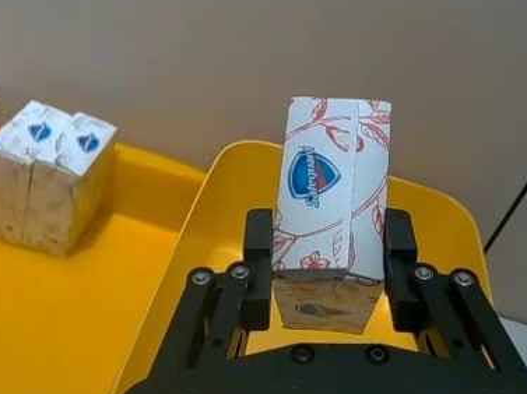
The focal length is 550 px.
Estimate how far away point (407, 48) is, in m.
0.372
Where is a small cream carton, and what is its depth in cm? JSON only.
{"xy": [330, 203], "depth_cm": 16.0}
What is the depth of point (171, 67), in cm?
41.5
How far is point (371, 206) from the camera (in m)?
0.162
